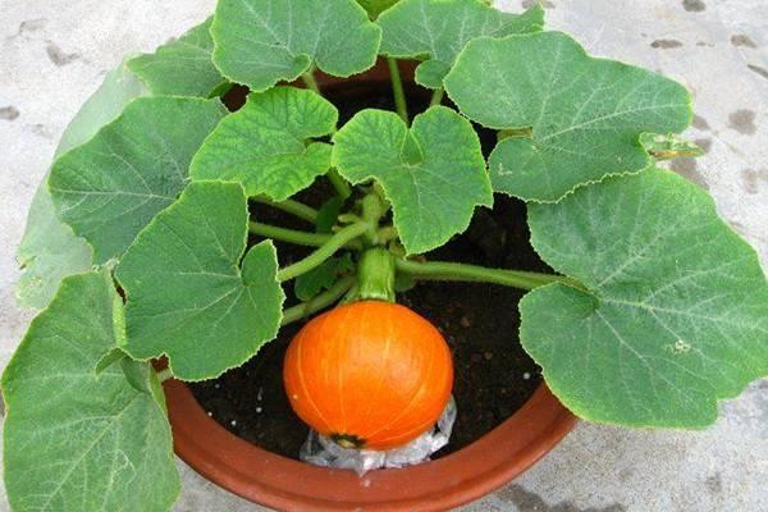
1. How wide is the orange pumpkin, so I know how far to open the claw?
~13.9 cm
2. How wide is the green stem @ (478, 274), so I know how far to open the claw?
~1.4 cm
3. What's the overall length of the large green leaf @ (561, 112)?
~20.1 cm
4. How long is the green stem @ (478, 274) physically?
~16.2 cm
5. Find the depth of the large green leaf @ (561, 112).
~112.8 cm
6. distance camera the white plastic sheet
~118.3 cm
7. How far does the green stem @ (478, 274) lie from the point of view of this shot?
~118.1 cm
